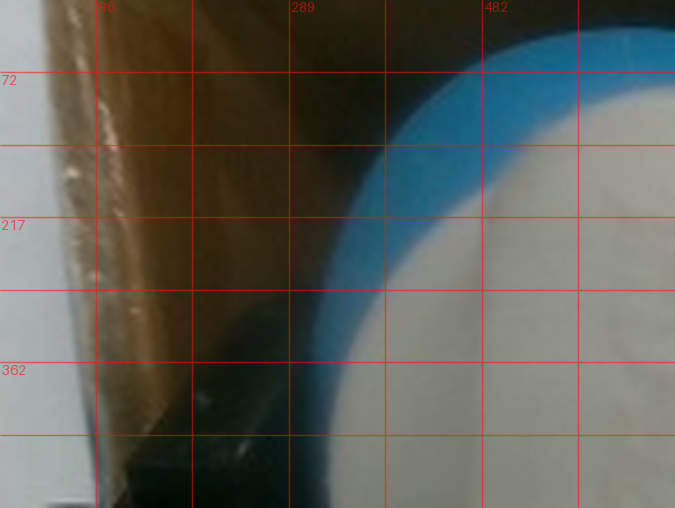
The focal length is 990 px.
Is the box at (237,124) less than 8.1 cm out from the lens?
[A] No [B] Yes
[A]
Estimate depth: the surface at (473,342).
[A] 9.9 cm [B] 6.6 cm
[B]
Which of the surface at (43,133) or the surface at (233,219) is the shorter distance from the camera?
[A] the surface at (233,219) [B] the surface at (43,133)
[A]
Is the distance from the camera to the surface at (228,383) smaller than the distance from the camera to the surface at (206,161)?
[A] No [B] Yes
[B]
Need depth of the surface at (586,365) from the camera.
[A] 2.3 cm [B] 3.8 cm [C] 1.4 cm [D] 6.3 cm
[D]
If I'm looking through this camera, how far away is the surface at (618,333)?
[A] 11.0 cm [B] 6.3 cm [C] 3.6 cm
[B]
